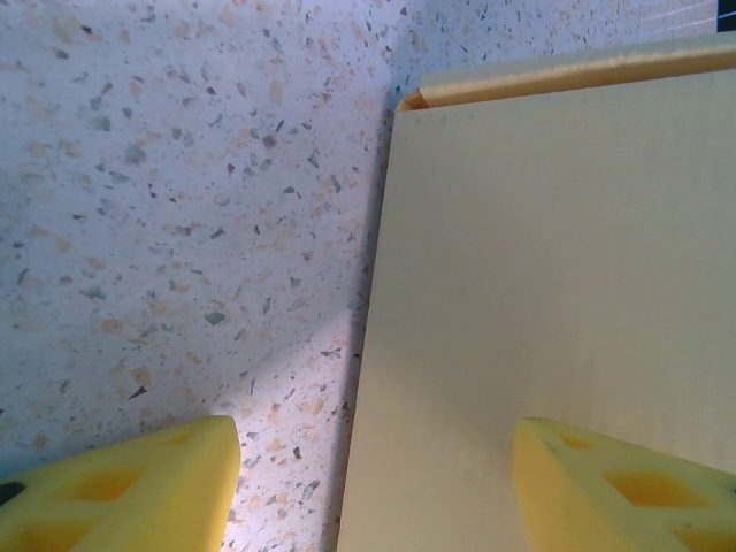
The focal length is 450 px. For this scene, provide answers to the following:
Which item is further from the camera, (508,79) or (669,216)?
(508,79)

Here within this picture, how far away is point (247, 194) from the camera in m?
0.098

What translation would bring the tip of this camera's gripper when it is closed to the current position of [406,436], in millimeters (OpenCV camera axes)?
(8, 6, 18)

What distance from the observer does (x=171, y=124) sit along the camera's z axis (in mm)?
85

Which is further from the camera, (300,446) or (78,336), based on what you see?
(300,446)

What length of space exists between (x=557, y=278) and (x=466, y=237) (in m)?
0.023

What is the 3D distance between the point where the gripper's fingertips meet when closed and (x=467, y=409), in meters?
0.024

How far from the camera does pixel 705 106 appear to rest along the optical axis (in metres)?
0.082

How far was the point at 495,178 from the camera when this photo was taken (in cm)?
10.5

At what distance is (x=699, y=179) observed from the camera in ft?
0.268

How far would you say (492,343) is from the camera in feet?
0.330

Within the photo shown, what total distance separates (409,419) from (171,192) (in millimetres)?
75

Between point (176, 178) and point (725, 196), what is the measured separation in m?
0.102

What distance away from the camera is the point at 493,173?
10.5 centimetres

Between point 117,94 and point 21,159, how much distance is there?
0.063 ft

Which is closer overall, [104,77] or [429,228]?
[104,77]

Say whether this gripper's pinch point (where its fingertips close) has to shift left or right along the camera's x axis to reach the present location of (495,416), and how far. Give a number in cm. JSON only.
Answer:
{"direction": "right", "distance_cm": 2.7}

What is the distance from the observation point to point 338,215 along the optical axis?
0.116 m

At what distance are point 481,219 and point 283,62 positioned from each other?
0.058 m

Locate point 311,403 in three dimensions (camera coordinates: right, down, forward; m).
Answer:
(-0.014, 0.032, 0.114)

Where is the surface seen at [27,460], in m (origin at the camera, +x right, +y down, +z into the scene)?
(-0.056, 0.031, 0.073)

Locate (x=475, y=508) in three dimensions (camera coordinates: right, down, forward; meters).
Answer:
(0.024, 0.052, 0.099)

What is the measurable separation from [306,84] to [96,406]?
0.081 metres

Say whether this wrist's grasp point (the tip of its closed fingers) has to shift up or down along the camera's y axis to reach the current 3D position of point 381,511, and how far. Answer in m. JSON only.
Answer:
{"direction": "down", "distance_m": 0.025}

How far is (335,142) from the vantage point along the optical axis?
0.372 feet
